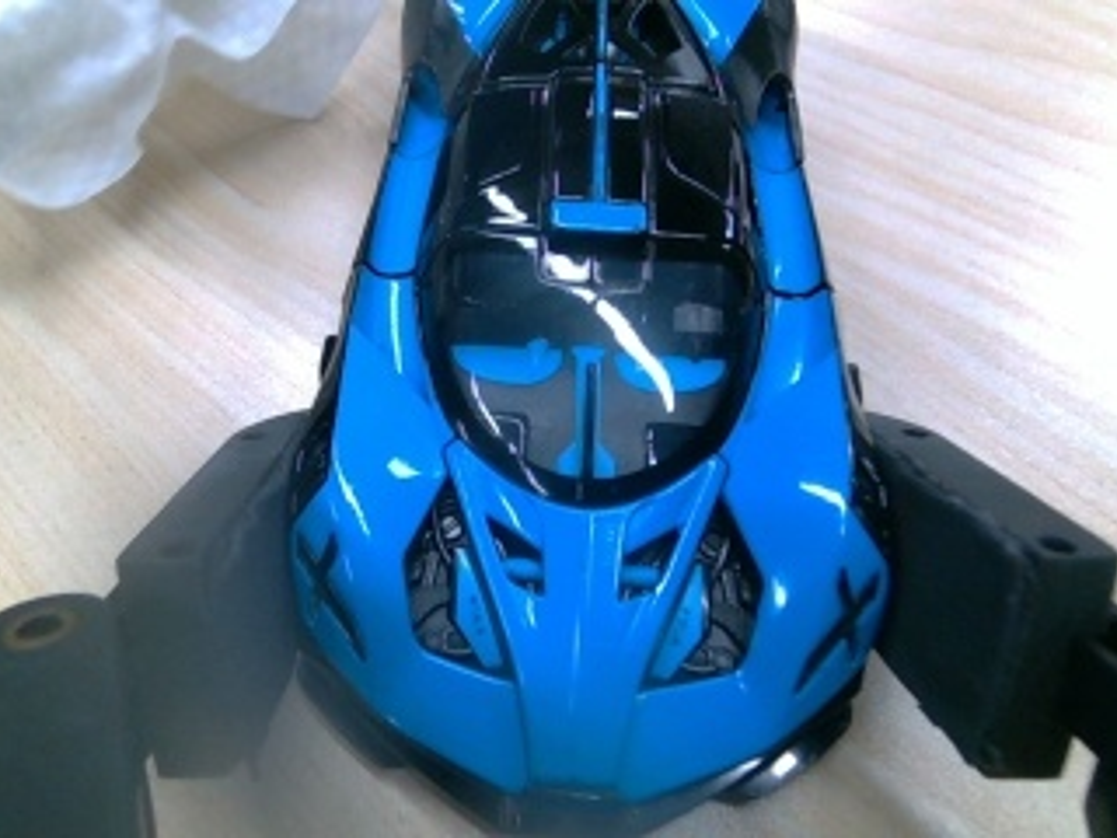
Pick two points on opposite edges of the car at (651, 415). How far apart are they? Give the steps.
Physical size ≈ 5.7 cm
Edges: (312, 415), (860, 415)
Apparent size = 860 − 312 = 548 px
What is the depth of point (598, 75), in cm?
8.8
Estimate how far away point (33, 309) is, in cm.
12.9
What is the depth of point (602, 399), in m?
0.078
